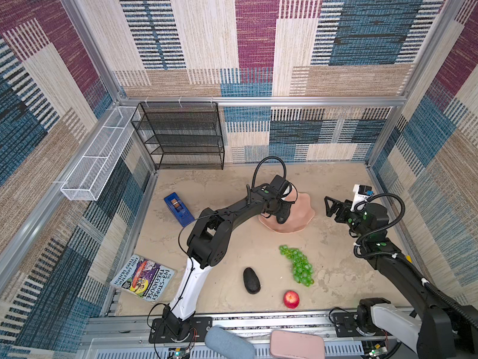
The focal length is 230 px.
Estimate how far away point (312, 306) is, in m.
0.794
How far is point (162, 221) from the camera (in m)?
1.022
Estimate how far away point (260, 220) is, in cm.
93.4
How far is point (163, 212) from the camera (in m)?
1.048
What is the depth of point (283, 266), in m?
0.893
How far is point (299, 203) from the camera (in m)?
1.032
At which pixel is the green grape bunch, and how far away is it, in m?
(303, 271), 0.831 m
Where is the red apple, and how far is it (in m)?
(291, 298), 0.766 m
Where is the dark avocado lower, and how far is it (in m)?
(251, 283), 0.797 m
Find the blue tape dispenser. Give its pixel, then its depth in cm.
(173, 202), 99.5 cm
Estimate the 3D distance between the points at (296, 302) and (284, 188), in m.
0.389
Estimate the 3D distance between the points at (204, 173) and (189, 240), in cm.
65.1
